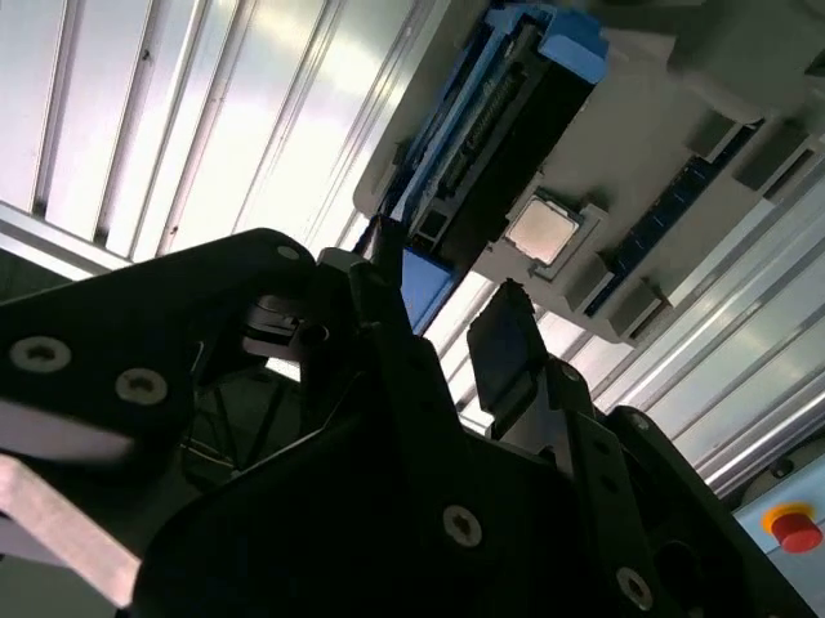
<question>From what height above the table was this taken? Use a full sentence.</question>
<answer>The camera is 11.9 inches above the table.</answer>
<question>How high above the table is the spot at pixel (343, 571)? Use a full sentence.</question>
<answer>Relative to the table, the height of the spot at pixel (343, 571) is 10.5 inches.</answer>
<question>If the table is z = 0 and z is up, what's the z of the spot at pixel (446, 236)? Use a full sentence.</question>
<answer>Measured up from the table, the spot at pixel (446, 236) is at 6.2 inches.</answer>
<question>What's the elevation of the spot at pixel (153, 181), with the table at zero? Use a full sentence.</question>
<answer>Measured up from the table, the spot at pixel (153, 181) is at 0.0 inches.</answer>
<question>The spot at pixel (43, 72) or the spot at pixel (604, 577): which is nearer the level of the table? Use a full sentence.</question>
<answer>The one that's lower is the spot at pixel (43, 72).</answer>
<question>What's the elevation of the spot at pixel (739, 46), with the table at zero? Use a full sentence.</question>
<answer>Measured up from the table, the spot at pixel (739, 46) is at 5.8 inches.</answer>
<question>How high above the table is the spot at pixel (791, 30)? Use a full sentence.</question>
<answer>The spot at pixel (791, 30) is 5.8 inches above the table.</answer>
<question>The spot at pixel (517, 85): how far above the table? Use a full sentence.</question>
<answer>The spot at pixel (517, 85) is 6.1 inches above the table.</answer>
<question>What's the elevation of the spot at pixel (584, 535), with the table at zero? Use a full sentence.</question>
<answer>Relative to the table, the height of the spot at pixel (584, 535) is 10.0 inches.</answer>
